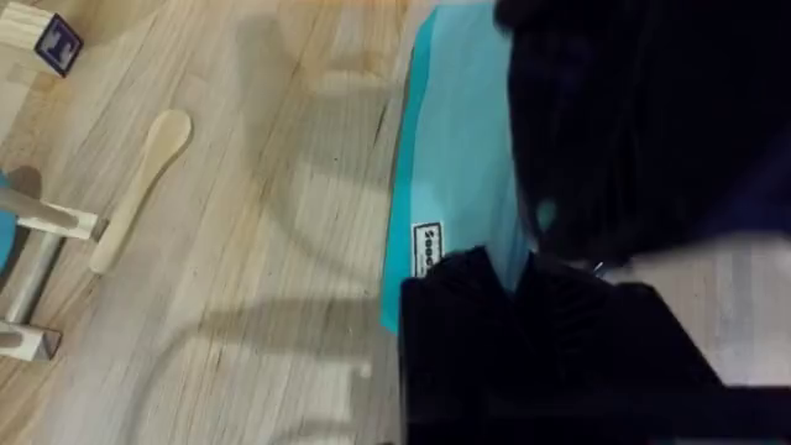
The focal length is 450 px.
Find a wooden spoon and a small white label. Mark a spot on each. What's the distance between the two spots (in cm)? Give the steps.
Wooden spoon: pixel (171, 127), depth ≈ 28.8 cm
Small white label: pixel (427, 233), depth ≈ 23.4 cm
Difference across the image ≈ 17.3 cm
Depth difference = 28.8 - 23.4 = 5.4 cm
Straight-line distance = √(difference across the image² + depth difference²) = √(17.3² + 5.4²) = 18.1 cm
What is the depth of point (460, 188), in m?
0.218
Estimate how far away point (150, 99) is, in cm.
29.7
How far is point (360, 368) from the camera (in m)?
0.257
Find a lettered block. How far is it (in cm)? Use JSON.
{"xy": [42, 42], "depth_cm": 27.7}
